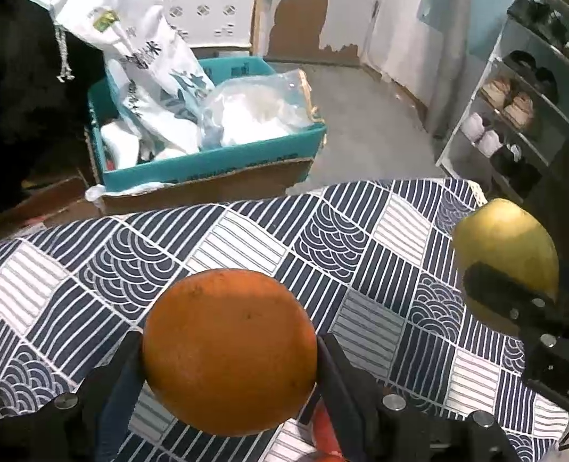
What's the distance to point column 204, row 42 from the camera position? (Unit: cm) 58.1
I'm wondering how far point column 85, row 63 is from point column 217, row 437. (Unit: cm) 53.7
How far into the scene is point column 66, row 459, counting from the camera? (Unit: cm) 4.3
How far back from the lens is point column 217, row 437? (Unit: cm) 21.1
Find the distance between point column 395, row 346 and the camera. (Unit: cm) 30.3
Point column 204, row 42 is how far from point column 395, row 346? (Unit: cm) 63.6
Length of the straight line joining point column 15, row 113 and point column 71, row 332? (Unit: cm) 41.6
